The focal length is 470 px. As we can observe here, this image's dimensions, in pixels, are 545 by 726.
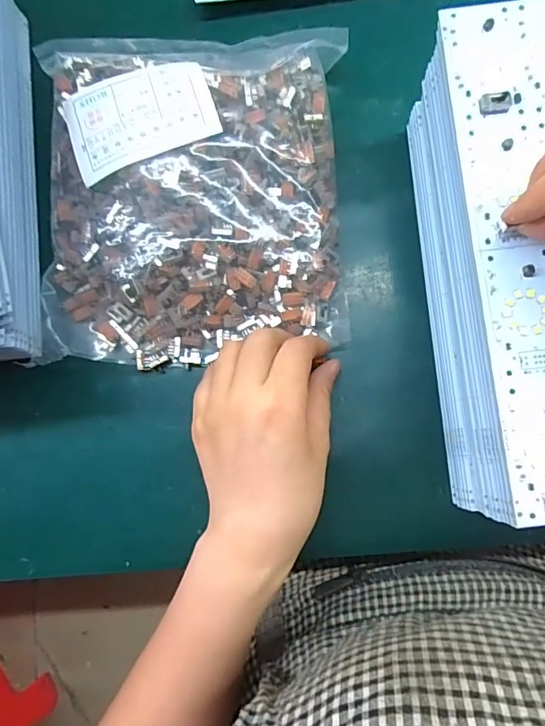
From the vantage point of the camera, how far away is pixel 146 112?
0.270 metres

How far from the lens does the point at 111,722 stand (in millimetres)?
262

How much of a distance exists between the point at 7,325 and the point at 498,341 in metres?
0.260

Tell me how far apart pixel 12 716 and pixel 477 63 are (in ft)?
3.773

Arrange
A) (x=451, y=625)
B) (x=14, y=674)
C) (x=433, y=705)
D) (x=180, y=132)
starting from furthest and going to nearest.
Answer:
1. (x=14, y=674)
2. (x=180, y=132)
3. (x=451, y=625)
4. (x=433, y=705)

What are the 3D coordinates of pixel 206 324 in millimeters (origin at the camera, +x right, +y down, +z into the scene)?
(-40, -23, 285)

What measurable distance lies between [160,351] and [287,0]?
0.249 meters

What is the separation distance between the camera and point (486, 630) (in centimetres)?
19.7

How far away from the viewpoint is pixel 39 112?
0.325 meters

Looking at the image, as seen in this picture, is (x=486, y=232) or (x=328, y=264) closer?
(x=486, y=232)

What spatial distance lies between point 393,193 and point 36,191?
0.237 meters

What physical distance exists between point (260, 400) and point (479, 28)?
0.205m

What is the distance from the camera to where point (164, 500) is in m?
0.292

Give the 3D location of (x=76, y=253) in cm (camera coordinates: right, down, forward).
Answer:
(-12.0, -6.7, 28.8)

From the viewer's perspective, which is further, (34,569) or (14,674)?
(14,674)

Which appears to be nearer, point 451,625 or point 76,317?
point 451,625

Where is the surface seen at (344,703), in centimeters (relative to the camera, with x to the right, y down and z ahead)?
(2.6, 12.4, 17.1)

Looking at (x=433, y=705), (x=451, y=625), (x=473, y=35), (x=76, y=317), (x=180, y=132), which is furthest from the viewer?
(x=76, y=317)

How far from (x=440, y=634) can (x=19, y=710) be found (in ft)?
3.298

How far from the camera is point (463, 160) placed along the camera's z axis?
21.9 cm

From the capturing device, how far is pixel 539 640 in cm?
19.1

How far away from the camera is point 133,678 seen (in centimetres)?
26.4

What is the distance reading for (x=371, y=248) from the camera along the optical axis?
0.994 ft
